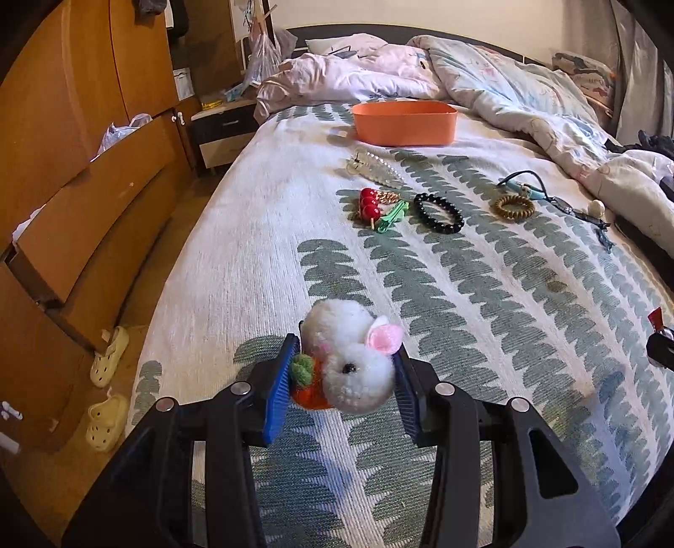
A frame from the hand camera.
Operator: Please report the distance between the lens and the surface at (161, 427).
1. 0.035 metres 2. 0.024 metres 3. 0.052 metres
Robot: 3
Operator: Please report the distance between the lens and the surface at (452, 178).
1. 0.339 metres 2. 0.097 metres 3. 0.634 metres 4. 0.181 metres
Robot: 1
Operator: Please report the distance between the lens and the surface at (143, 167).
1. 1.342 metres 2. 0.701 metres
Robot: 2
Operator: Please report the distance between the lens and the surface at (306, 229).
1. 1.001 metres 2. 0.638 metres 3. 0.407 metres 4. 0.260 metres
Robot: 4
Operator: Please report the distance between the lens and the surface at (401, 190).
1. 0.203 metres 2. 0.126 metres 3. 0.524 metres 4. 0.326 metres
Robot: 4
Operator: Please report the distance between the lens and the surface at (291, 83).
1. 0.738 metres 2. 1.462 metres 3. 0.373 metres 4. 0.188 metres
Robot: 1
